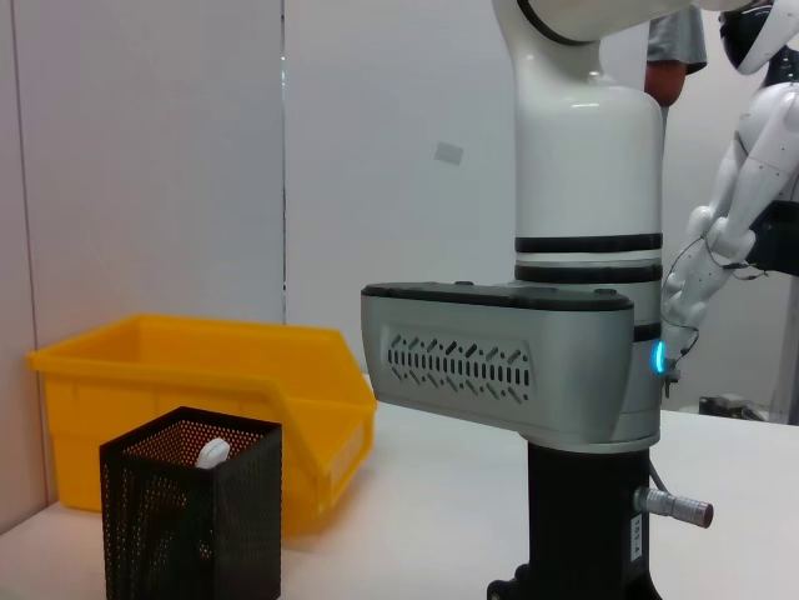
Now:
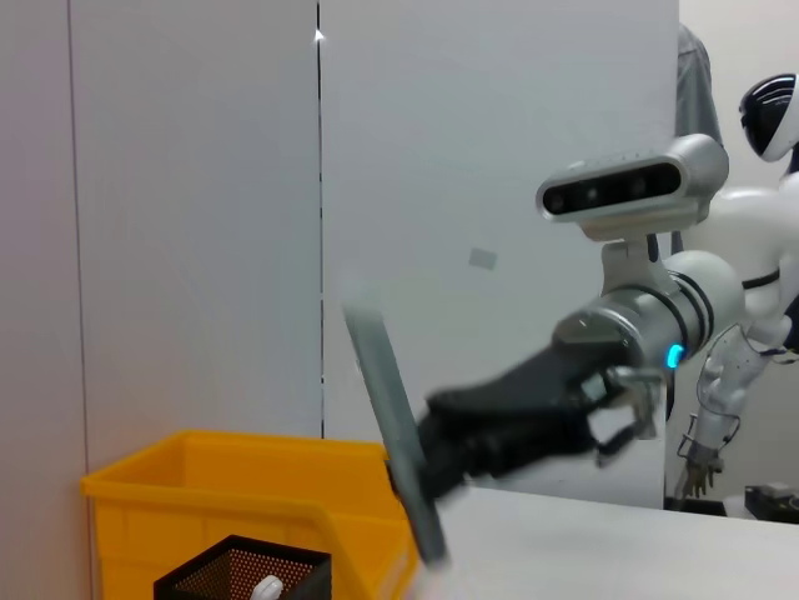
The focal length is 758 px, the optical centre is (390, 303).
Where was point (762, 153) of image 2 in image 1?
[738, 65]
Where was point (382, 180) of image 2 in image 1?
[347, 67]
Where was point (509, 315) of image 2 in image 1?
[474, 212]
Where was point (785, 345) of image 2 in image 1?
[747, 260]
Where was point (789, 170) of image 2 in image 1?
[764, 84]
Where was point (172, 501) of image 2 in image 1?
[123, 376]
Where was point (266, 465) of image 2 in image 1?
[222, 349]
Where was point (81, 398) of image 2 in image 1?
[27, 272]
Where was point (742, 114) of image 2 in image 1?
[721, 23]
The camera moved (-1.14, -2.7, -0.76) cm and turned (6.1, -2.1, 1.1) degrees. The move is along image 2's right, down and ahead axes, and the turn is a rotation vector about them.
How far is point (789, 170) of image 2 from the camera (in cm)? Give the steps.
Same point in image 1: (764, 84)
Lens distortion: small
With the camera's turn undone = (764, 84) rotated by (-6.1, 2.1, -1.1) degrees = (786, 159)
Shift in y = 159 − 170 = -11 px
Pixels from centre = 159 − 303 = -144 px
Depth = (focal length × move down − pixels from centre × move ahead) ÷ shift = (758 × (-2.7) − (-144) × (-0.76)) ÷ (-11) = (-2046.6 − 109.44) ÷ (-11) = -2156.04 ÷ (-11) = 196.0 cm
